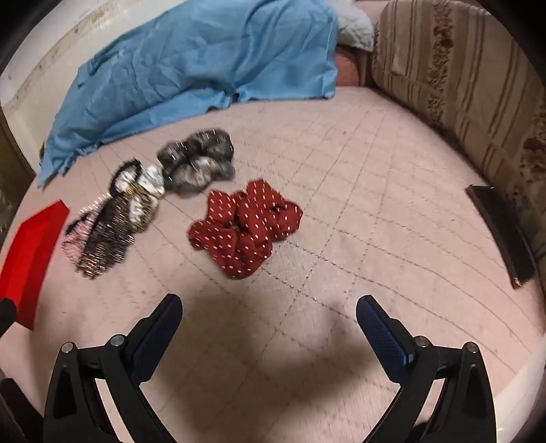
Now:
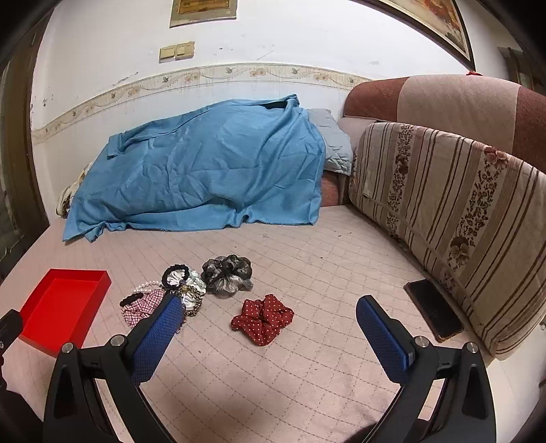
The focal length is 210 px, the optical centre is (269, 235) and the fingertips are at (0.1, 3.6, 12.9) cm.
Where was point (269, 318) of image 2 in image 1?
[250, 223]
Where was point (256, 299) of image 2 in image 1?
[235, 191]
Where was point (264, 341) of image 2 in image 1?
[242, 270]
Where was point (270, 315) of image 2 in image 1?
[251, 215]
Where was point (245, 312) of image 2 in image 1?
[209, 213]
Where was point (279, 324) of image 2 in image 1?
[272, 234]
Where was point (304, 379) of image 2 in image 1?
[320, 353]
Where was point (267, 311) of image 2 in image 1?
[245, 209]
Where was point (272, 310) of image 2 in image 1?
[258, 207]
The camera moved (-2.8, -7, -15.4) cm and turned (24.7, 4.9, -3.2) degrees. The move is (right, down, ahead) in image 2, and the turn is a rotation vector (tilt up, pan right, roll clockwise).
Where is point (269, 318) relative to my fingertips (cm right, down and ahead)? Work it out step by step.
Same point in image 1: (250, 223)
Lens distortion: small
With the camera's turn undone = (250, 223) rotated by (-24.7, -4.9, 3.2) degrees = (227, 316)
Shift in x = 227 - 269 = -42 px
Pixels from centre = 227 - 269 = -42 px
Depth = (focal length × move right - pixels from centre × move ahead) / shift = (210 × (-2.8) - (-42) × (-15.4)) / (-42) = (-588 - 646.8) / (-42) = -1234.8 / (-42) = 29.4 cm
Right of the camera ≈ 0.0 cm
Down from the camera ≈ 12.4 cm
Offset = (right, down, depth) - fingertips = (0.0, 12.4, 29.4) - (0.1, 3.6, 12.9) = (-0.1, 8.8, 16.5) cm
Between the fingers? no
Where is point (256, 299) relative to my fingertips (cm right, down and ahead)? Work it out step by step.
Same point in image 1: (235, 191)
Lens distortion: small
With the camera's turn undone = (235, 191) rotated by (-24.7, -4.9, 3.2) degrees = (216, 281)
Shift in x = 216 - 256 = -40 px
Pixels from centre = 216 - 269 = -53 px
Depth = (focal length × move right - pixels from centre × move ahead) / shift = (210 × (-2.8) - (-53) × (-15.4)) / (-40) = (-588 - 816.2) / (-40) = -1404.2 / (-40) = 35.1 cm
Right of the camera ≈ -2.2 cm
Down from the camera ≈ 11.0 cm
Offset = (right, down, depth) - fingertips = (-2.2, 11.0, 35.1) - (0.1, 3.6, 12.9) = (-2.3, 7.4, 22.2) cm
Between the fingers? no
